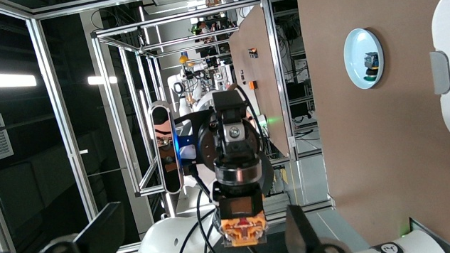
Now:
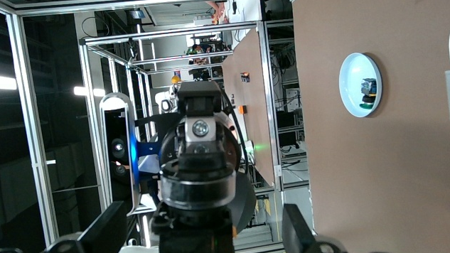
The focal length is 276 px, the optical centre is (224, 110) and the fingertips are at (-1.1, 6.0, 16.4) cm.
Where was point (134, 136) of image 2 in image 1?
[176, 132]
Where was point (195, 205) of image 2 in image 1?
[238, 183]
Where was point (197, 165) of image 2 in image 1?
[237, 158]
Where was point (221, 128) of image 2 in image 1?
[247, 129]
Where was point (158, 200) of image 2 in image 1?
[201, 180]
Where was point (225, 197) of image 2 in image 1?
[255, 177]
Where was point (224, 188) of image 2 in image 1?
[255, 171]
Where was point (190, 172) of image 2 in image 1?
[233, 163]
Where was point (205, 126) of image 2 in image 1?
[237, 130]
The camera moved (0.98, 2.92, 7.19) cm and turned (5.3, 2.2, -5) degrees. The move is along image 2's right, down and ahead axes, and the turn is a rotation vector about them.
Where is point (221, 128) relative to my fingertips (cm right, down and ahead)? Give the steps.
Same point in image 1: (247, 129)
Lens distortion: small
Corrected for the turn = (247, 129) rotated by (-5.3, -2.2, 5) degrees = (234, 156)
Parallax in y = 156 - 128 = 28 px
Pixels from centre = 156 - 110 = 46 px
Depth = (focal length * move down - pixels from centre * move ahead) / parallax = (276 * 2.92 - 46 * 7.19) / 28 = (805.92 - 330.74) / 28 = 475.18 / 28 = 17.0 cm
Right of the camera = (x - centre x) * depth / focal length = (221 - 224) * 17.0 / 276 = -0.2 cm
Down from the camera = (y - centre y) * depth / focal length = (128 - 110) * 17.0 / 276 = 1.1 cm
From the fingertips = (right, down, depth) - fingertips = (-0.2, 1.1, 17.0) - (-1.1, 6.0, 16.4) = (0.9, -4.9, 0.6) cm
Is that point where the fingertips would close? no
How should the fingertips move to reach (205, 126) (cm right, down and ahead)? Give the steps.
Same point in image 1: (237, 130)
Lens distortion: small
Corrected for the turn = (237, 130) rotated by (-5.3, -2.2, 5) degrees = (224, 156)
Parallax in y = 156 - 126 = 30 px
Pixels from centre = 156 - 110 = 46 px
Depth = (focal length * move down - pixels from centre * move ahead) / parallax = (276 * 2.92 - 46 * 7.19) / 30 = (805.92 - 330.74) / 30 = 475.18 / 30 = 15.8 cm
Right of the camera = (x - centre x) * depth / focal length = (205 - 224) * 15.8 / 276 = -1.1 cm
Down from the camera = (y - centre y) * depth / focal length = (126 - 110) * 15.8 / 276 = 0.9 cm
From the fingertips = (right, down, depth) - fingertips = (-1.1, 0.9, 15.8) - (-1.1, 6.0, 16.4) = (0.0, -5.1, -0.6) cm
Is that point where the fingertips would close? no
